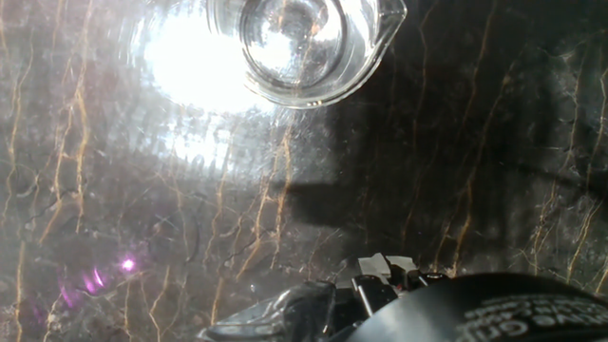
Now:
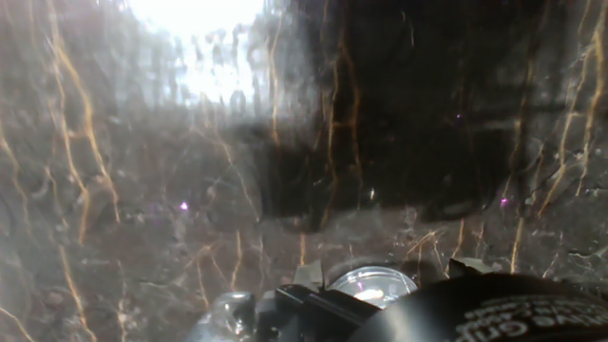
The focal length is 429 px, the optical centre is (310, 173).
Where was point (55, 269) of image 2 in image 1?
[11, 259]
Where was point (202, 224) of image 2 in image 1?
[142, 252]
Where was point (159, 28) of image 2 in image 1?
[155, 96]
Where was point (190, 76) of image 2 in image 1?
[168, 136]
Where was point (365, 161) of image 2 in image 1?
[284, 232]
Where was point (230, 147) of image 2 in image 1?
[182, 195]
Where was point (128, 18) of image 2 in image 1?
[135, 84]
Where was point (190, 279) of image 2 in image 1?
[118, 297]
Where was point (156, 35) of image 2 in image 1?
[152, 101]
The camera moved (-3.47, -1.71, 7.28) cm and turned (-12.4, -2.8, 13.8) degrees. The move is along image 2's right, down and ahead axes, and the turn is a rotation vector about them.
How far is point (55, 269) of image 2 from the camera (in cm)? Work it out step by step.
Same point in image 1: (11, 259)
Lens distortion: small
Corrected for the turn = (11, 259) rotated by (12.4, 2.8, -13.8) degrees = (67, 226)
Parallax in y = 226 − 269 = -43 px
Pixels from centre = 226 − 173 = 53 px
Depth = (focal length × move down − pixels from centre × move ahead) ÷ parallax = (429 × (-1.71) − 53 × 7.28) ÷ (-43) = (-733.59 − 385.84) ÷ (-43) = -1119.43 ÷ (-43) = 26.0 cm
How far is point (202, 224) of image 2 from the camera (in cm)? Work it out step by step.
Same point in image 1: (142, 252)
Lens distortion: small
Corrected for the turn = (142, 252) rotated by (12.4, 2.8, -13.8) degrees = (181, 192)
Parallax in y = 192 − 224 = -32 px
Pixels from centre = 192 − 173 = 19 px
Depth = (focal length × move down − pixels from centre × move ahead) ÷ parallax = (429 × (-1.71) − 19 × 7.28) ÷ (-32) = (-733.59 − 138.32) ÷ (-32) = -871.91 ÷ (-32) = 27.2 cm
